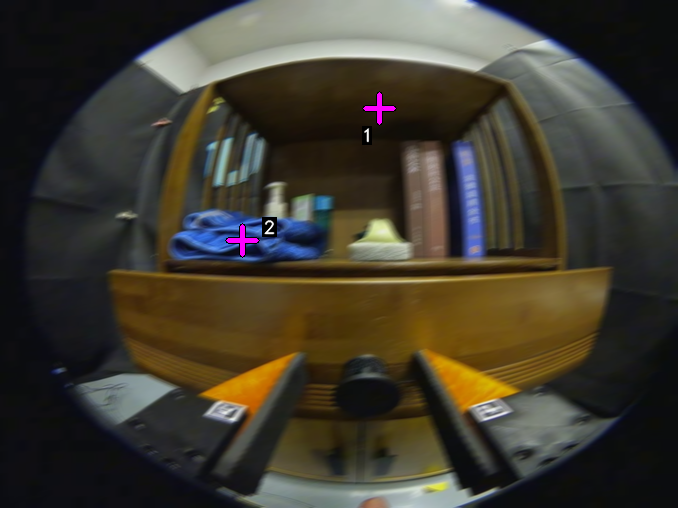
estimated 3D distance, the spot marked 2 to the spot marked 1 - 17 inches
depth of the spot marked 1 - 16 inches
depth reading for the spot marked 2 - 9 inches
